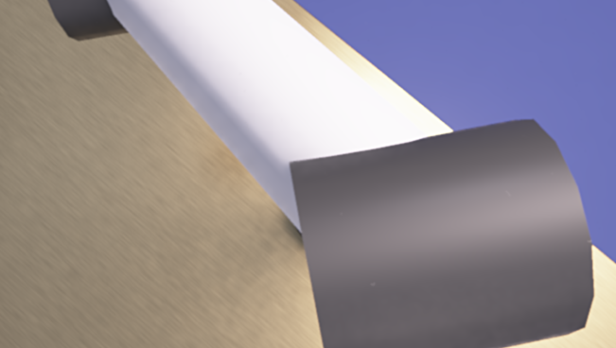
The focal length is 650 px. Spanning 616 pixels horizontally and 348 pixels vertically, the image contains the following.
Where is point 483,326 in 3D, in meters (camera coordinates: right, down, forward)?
(0.070, 0.061, 0.261)

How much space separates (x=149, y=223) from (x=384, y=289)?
0.596 metres

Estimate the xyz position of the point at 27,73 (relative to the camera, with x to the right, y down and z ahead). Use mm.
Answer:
(-351, -127, 835)

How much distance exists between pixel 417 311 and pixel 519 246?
0.154ft

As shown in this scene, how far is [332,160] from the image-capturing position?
283 mm

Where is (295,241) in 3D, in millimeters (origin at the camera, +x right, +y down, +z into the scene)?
(-15, 82, 798)

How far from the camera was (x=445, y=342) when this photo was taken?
0.265 metres

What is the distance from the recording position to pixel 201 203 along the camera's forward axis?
0.806 meters

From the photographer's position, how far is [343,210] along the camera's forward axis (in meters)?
0.258

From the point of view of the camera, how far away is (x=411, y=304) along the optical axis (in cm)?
25.3

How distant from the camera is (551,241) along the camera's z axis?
0.252m

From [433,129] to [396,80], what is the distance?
0.867 meters

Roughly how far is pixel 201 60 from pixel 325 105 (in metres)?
0.087

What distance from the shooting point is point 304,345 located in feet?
2.552

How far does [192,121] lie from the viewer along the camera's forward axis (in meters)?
0.823

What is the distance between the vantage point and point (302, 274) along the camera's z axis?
791 millimetres
